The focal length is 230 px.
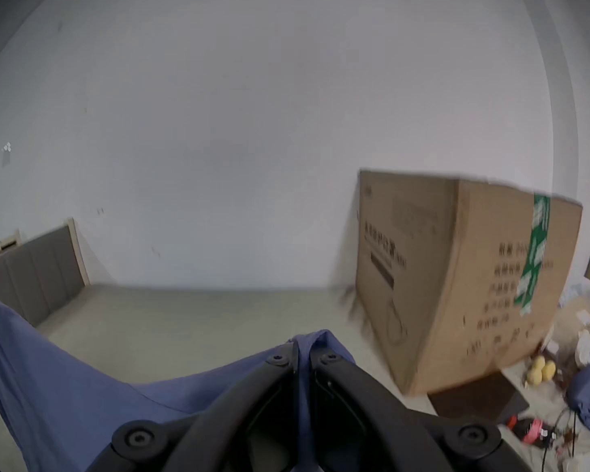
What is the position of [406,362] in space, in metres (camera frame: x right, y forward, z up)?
(0.258, 0.442, -0.295)

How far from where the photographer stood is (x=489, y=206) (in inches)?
12.17

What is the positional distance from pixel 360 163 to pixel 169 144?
2.629ft

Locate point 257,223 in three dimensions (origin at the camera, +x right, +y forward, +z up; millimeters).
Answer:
(-153, 940, 54)

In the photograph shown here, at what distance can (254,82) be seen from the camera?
782 millimetres

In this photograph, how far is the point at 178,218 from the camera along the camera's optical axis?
0.926 metres

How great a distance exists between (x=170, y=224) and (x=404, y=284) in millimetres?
936

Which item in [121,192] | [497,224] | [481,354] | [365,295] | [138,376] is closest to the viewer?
[497,224]

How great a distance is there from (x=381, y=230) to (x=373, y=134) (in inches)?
17.82

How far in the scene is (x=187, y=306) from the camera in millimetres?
876

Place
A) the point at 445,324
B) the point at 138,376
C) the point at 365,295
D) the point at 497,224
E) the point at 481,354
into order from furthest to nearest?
the point at 365,295 > the point at 138,376 > the point at 481,354 > the point at 445,324 > the point at 497,224

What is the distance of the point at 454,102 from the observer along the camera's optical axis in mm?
782

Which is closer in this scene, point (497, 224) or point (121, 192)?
point (497, 224)

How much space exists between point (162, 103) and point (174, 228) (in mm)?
560

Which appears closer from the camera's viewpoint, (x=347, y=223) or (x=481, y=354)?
(x=481, y=354)

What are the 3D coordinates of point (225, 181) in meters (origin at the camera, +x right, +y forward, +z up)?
(-0.280, 0.892, 0.221)

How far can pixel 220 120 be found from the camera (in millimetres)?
823

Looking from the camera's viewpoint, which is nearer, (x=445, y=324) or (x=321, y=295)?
(x=445, y=324)

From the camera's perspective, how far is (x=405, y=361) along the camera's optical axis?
17.69 inches

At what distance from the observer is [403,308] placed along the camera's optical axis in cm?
48.7

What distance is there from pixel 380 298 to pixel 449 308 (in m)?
0.290

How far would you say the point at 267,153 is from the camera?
86.6 cm

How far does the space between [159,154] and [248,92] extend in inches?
17.71
